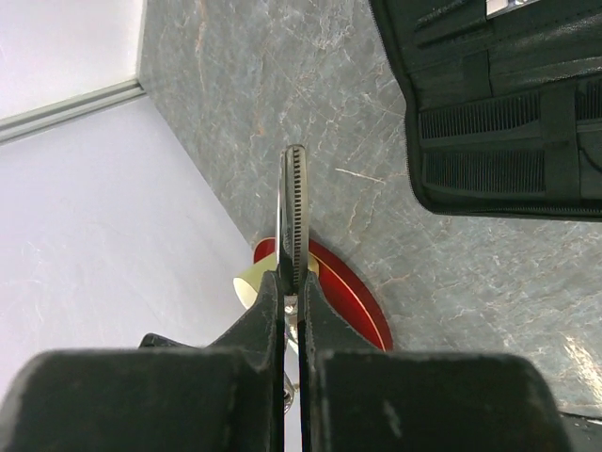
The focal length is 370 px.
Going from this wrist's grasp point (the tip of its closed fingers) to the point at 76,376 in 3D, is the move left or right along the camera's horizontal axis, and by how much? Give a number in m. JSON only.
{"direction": "left", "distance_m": 0.018}

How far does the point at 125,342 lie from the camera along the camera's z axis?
2.161ft

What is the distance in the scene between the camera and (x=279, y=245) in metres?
0.135

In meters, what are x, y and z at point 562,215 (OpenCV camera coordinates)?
(0.175, -0.008, 0.243)

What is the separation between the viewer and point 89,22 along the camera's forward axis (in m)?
0.555

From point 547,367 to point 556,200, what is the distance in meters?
0.201

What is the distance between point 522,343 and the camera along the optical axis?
0.360 meters

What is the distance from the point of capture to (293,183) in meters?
0.120

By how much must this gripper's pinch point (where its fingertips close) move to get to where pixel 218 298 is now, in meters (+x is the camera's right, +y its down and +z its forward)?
(-0.163, 0.126, 0.604)

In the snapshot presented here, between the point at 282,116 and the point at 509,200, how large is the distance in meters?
0.278

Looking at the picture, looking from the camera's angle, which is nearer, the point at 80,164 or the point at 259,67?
the point at 259,67

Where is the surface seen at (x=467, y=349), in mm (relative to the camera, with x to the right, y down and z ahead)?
(194, 142, 423)

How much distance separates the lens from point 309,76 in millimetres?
386

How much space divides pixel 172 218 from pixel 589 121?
0.689 meters

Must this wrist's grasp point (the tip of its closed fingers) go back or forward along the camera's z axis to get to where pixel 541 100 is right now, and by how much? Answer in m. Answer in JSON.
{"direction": "forward", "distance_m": 0.084}

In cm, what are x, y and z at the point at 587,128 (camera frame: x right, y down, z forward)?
(17.4, -5.9, 22.0)

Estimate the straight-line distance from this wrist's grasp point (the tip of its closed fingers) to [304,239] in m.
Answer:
0.025

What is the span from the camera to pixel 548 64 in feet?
0.736

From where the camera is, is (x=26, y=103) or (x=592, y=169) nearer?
(x=592, y=169)

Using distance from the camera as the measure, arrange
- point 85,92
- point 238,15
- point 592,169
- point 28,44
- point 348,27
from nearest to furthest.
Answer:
point 592,169
point 348,27
point 238,15
point 28,44
point 85,92

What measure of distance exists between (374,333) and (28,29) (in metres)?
0.647

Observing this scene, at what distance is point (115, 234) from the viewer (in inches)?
27.46

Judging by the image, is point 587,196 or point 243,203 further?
point 243,203

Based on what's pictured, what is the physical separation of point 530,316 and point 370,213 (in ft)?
0.615

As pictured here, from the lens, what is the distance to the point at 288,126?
45.2cm

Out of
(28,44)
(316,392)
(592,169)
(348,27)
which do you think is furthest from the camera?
(28,44)

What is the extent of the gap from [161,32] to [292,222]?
56.4cm
